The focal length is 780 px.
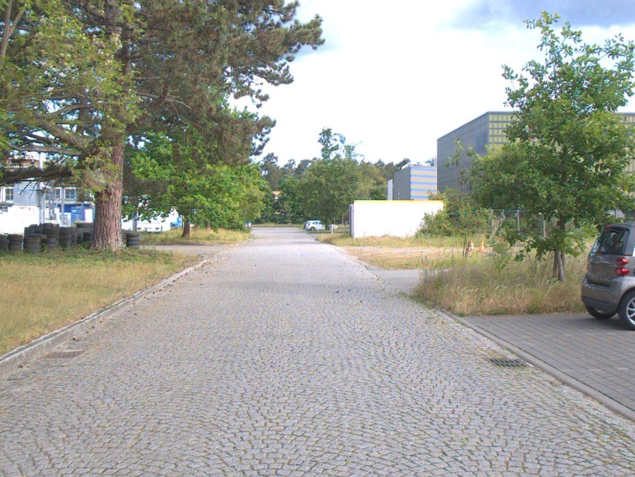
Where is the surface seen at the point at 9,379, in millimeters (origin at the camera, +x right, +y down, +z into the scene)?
(-3198, 1390, 8161)

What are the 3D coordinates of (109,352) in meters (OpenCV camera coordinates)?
(-2.55, 1.33, 9.60)

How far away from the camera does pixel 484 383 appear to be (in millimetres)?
7703

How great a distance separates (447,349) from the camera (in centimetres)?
990

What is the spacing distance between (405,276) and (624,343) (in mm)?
12094

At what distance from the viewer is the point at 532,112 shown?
49.4ft

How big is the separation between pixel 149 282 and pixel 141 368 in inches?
405

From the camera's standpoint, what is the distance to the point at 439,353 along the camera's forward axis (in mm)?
9753

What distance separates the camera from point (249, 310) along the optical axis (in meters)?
13.8

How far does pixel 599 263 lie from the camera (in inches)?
484

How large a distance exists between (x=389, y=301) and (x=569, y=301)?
3502 mm

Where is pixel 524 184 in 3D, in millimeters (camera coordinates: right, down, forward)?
(4081, -1010, 15246)

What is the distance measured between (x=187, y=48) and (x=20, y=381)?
11.0m

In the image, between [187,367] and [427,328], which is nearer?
[187,367]

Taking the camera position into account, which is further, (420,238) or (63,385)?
(420,238)

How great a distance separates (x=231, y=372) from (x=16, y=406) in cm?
209

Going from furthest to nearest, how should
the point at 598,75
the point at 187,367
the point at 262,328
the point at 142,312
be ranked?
the point at 598,75
the point at 142,312
the point at 262,328
the point at 187,367

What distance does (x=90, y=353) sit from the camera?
9717 millimetres

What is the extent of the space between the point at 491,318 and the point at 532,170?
11.6 ft

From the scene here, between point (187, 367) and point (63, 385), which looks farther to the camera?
point (187, 367)

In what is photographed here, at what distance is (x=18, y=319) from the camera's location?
1073 cm

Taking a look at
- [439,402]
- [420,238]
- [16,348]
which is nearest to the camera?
[439,402]

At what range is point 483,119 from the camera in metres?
68.4
